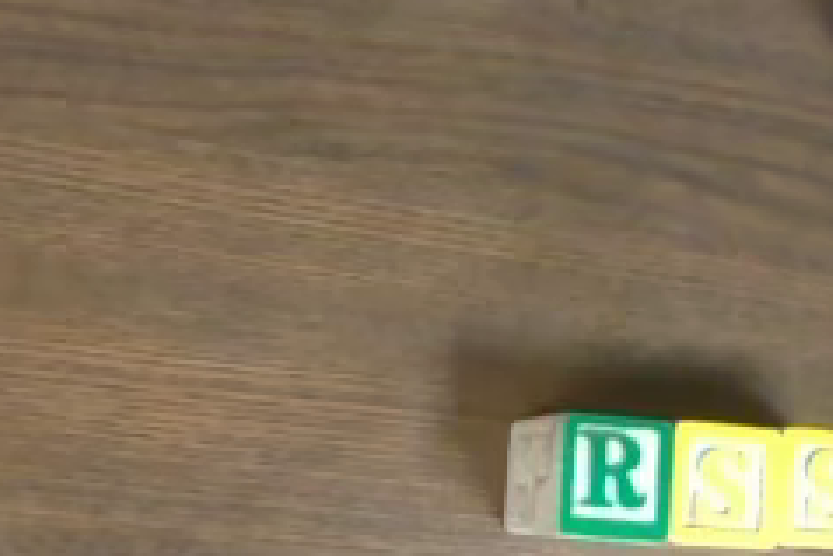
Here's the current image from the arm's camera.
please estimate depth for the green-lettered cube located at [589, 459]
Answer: 275 millimetres
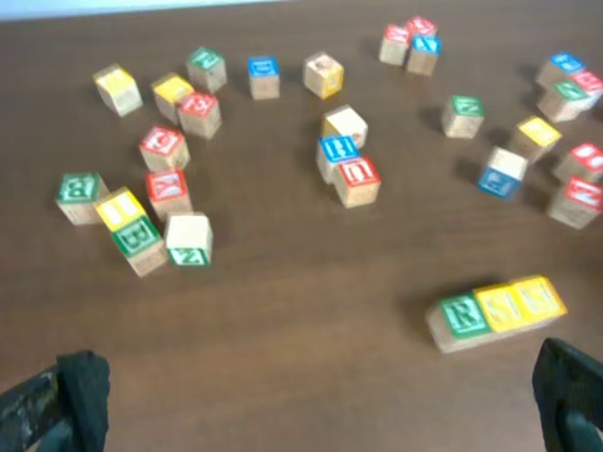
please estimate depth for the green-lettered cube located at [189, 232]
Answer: 322 millimetres
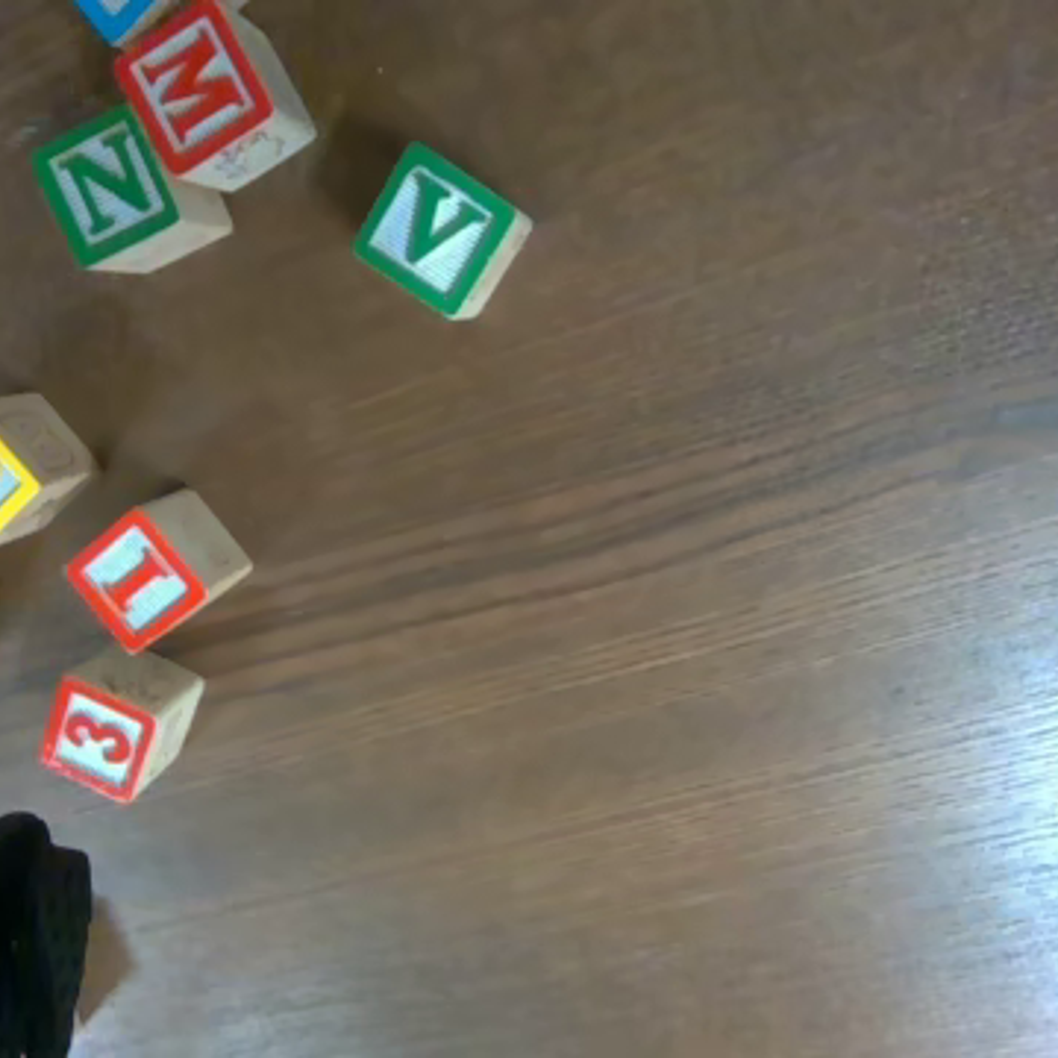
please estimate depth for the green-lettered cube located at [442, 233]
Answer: 224 millimetres
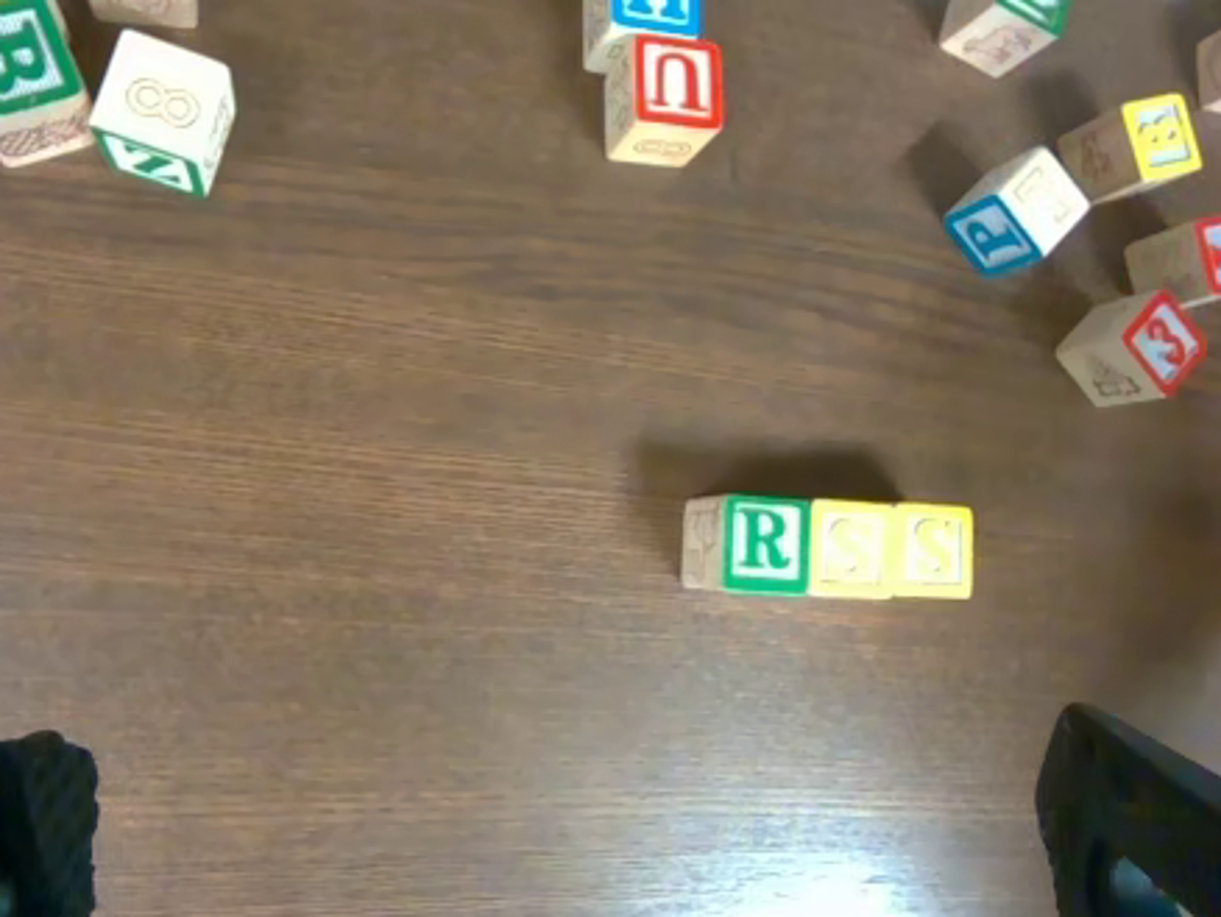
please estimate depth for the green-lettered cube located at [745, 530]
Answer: 282 millimetres
